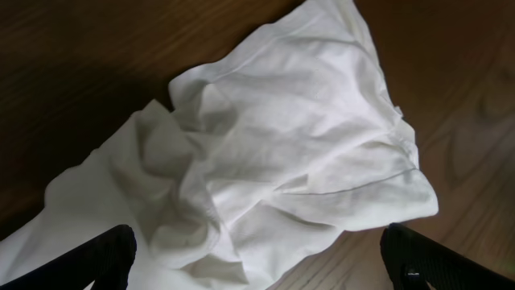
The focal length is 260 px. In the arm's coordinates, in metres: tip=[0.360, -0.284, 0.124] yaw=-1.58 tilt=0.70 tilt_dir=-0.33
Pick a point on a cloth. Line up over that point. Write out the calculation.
Cloth: pixel (238, 178)
Going straight down, the gripper lands at: (222, 217)
Offset right in the image ≈ 0.013 m
Offset up in the image ≈ 0.029 m
Image right, in the arm's axes = (cos(yaw), sin(yaw)) = (cos(-1.58), sin(-1.58)) = (-0.009, -1.000)
Image up, in the arm's axes = (-sin(yaw), cos(yaw)) = (1.000, -0.009)
Move = offset right · image right + offset up · image up = 0.013 · (-0.009, -1.000) + 0.029 · (1.000, -0.009) = (0.029, -0.013) m
Goal = tip + move = (0.360, -0.284) + (0.029, -0.013) = (0.389, -0.297) m
Distance to move = √(0.029² + (-0.013)²) = 0.032 m
Already lined up (within 0.02 m)? 0.032 ≥ 0.02, so no
